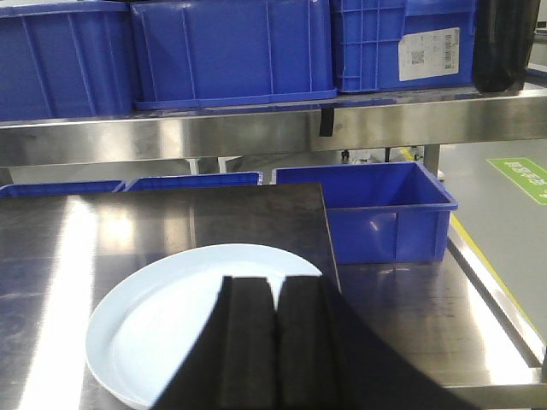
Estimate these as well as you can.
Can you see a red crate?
No

Say the depth of the blue crate @ (368, 210). Use cm. Roughly is fine. Say it as you would aloud. Not visible? Then just say 'missing'.
One hundred eight centimetres

What's the distance from my viewpoint to the spot at pixel (499, 166), in cm? Roughly is fine. Say it as you would aloud.
Two hundred thirty-five centimetres

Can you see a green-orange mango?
No

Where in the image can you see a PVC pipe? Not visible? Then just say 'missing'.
missing

